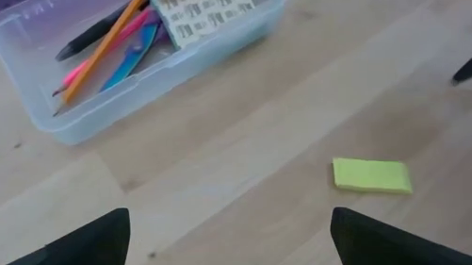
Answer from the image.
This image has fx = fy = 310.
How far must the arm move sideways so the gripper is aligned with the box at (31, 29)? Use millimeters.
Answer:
158 left
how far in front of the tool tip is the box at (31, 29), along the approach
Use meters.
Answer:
0.184
